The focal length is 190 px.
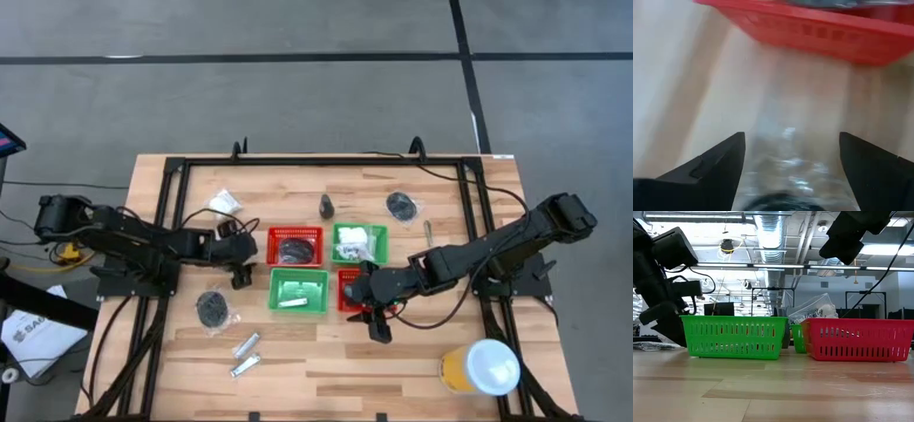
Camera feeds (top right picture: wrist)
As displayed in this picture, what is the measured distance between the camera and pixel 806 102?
0.411 feet

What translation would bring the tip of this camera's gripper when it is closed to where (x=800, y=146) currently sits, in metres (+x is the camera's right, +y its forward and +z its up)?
(0.005, 0.011, -0.006)

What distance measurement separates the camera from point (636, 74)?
16.1 cm

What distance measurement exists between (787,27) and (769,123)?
6.2cm

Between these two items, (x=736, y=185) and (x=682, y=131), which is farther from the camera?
(x=682, y=131)

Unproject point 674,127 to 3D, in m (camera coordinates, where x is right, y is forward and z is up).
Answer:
(-0.074, 0.142, -0.016)

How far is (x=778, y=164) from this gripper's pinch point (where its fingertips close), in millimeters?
22

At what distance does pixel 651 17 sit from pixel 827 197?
20.4 cm

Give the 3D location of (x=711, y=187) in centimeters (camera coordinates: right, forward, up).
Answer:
(-2.1, 6.3, -2.8)

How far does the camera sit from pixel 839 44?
0.319 feet

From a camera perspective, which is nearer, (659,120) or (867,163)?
(867,163)

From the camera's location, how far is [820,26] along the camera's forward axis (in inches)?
3.14

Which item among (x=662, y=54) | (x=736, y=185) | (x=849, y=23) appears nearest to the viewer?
(x=849, y=23)

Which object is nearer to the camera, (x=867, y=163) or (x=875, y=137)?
(x=867, y=163)

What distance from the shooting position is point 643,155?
142 millimetres

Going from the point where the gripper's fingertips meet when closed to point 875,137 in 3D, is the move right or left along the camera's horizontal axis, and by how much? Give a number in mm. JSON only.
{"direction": "right", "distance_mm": 49}

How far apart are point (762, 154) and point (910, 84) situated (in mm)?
102

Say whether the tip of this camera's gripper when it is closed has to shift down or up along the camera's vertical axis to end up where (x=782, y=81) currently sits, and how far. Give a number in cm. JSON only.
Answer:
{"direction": "up", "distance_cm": 3.7}

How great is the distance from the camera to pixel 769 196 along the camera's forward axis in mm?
116

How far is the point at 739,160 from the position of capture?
9.3 centimetres

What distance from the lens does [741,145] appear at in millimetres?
96

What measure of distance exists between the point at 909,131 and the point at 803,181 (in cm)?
7.0

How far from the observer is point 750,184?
0.120 m

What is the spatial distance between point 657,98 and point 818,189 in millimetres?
137

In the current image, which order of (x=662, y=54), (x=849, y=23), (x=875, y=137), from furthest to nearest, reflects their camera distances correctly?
1. (x=662, y=54)
2. (x=875, y=137)
3. (x=849, y=23)

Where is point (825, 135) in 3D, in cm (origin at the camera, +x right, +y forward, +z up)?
(3.3, 11.8, -1.9)

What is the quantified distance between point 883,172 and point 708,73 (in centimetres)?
12.9
